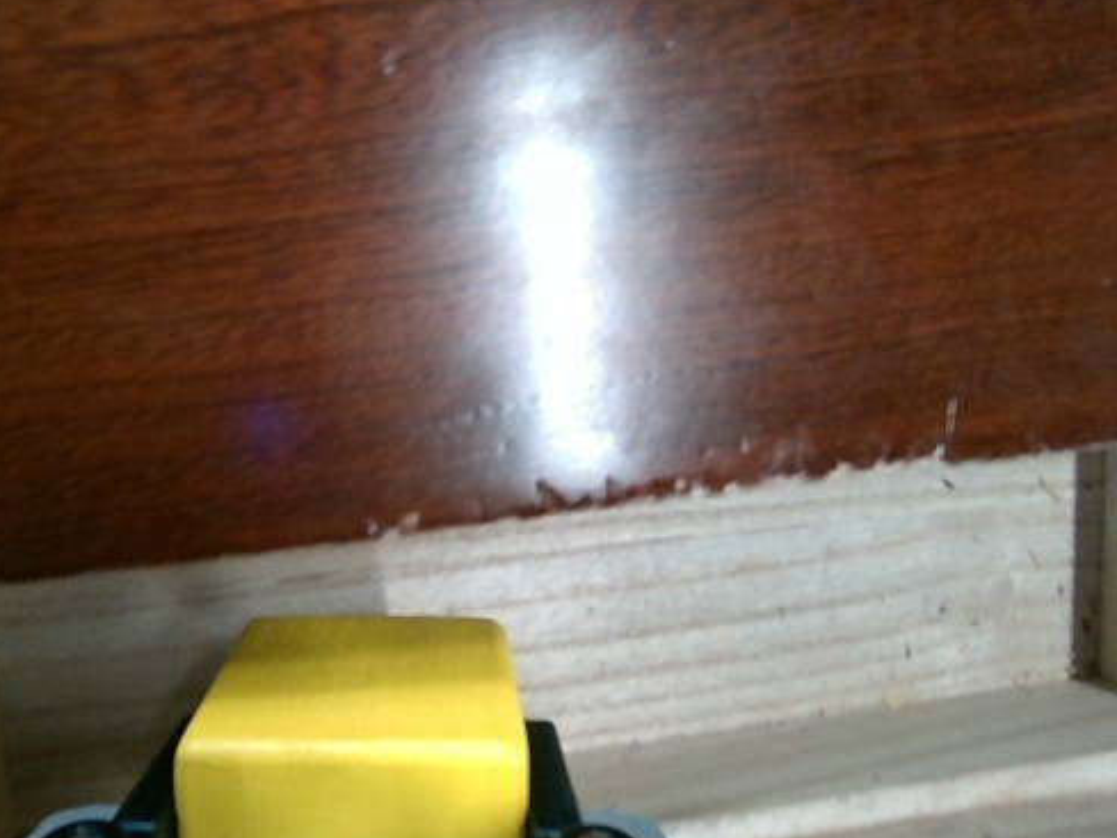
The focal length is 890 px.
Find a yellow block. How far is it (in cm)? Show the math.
Position in the image: (350, 756)
Opposite edges: (179, 804), (526, 804)
Span in pixels = 526 - 179 = 347 px
True span: about 4.8 cm
Distance = focal length * true span / span in pixels = 890 * 4.8 / 347 = 12.3 cm
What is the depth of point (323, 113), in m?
0.13
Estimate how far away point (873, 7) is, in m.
0.14
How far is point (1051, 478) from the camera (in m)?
0.25
